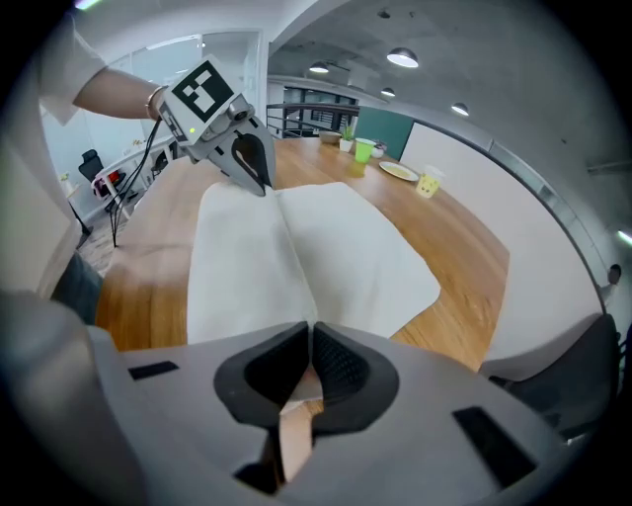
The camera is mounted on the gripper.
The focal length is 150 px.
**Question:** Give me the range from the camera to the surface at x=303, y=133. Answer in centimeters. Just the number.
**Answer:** 477.0

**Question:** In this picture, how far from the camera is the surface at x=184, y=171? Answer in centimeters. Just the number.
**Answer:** 37.3

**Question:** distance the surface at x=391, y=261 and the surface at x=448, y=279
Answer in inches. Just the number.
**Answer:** 4.5

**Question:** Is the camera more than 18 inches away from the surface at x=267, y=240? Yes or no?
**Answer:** no

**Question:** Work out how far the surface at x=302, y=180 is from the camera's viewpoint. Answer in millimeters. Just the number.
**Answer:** 341

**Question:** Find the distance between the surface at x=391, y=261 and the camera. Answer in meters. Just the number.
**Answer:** 0.204

